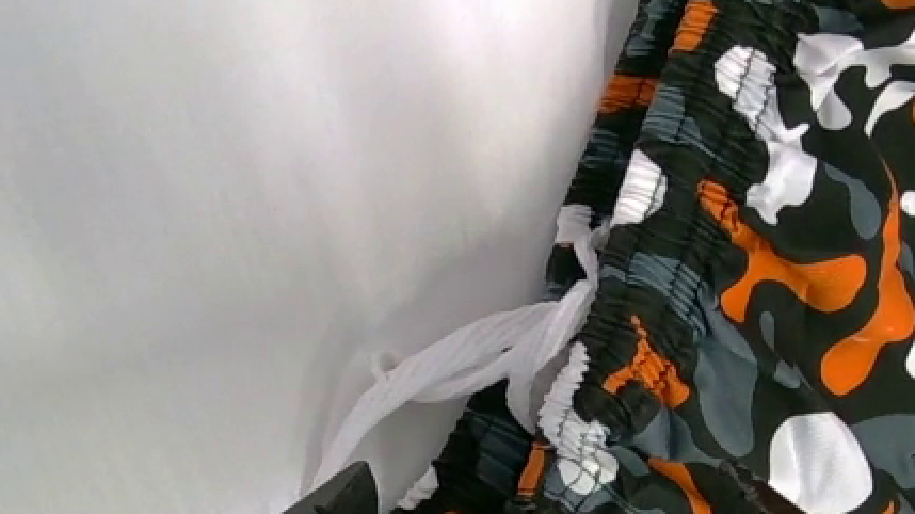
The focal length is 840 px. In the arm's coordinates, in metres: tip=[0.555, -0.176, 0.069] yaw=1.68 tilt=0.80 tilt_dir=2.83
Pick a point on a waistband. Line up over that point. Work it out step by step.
Waistband: at (632, 352)
Where the gripper would land: (460, 423)
Offset right in the picture ≈ 0.028 m
Offset up in the picture ≈ 0.018 m
Picture right, in the arm's axes = (cos(yaw), sin(yaw)) = (cos(1.68), sin(1.68)) = (-0.109, 0.994)
Picture up, in the arm's axes = (-sin(yaw), cos(yaw)) = (-0.994, -0.109)
Move = offset right × picture right + offset up × picture up = 0.028 × (-0.109, 0.994) + 0.018 × (-0.994, -0.109) = (-0.021, 0.026) m
Target = tip + move = (0.555, -0.176) + (-0.021, 0.026) = (0.534, -0.150) m
Distance to move = √((-0.021)² + 0.026²) = 0.033 m
Lined up before the move (within 0.02 m)? 0.033 ≥ 0.02, so no
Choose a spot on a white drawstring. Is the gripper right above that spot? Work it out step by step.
White drawstring: at (440, 365)
Where the gripper would land: (460, 423)
Offset right in the picture ≈ -0.007 m
Offset up in the picture ≈ 0.016 m
Picture right, in the arm's axes = (cos(yaw), sin(yaw)) = (cos(1.68), sin(1.68)) = (-0.109, 0.994)
Picture up, in the arm's axes = (-sin(yaw), cos(yaw)) = (-0.994, -0.109)
Move = offset right × picture right + offset up × picture up = -0.007 × (-0.109, 0.994) + 0.016 × (-0.994, -0.109) = (-0.015, -0.009) m
Target = tip + move = (0.555, -0.176) + (-0.015, -0.009) = (0.540, -0.185) m
Distance to move = √((-0.015)² + (-0.009)²) = 0.017 m
Lined up (within 0.02 m)? 0.017 < 0.02, so yes
